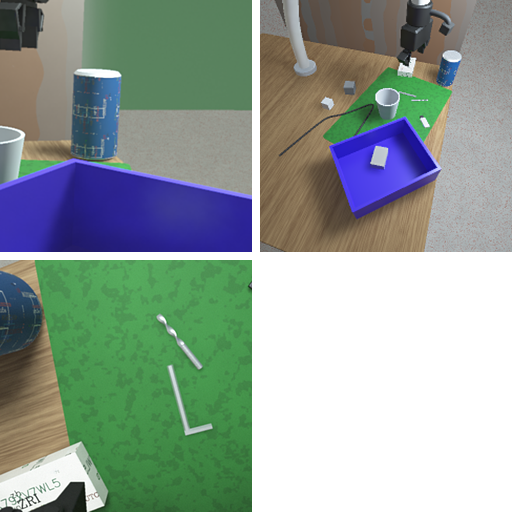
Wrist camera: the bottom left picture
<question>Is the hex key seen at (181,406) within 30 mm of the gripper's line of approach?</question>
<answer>Yes</answer>
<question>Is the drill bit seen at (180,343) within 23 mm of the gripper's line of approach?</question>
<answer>No</answer>
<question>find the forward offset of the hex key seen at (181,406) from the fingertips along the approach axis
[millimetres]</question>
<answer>149 mm</answer>
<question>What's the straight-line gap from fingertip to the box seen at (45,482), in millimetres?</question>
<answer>184 mm</answer>
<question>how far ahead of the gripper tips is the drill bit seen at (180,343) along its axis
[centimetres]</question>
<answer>15.0 cm</answer>
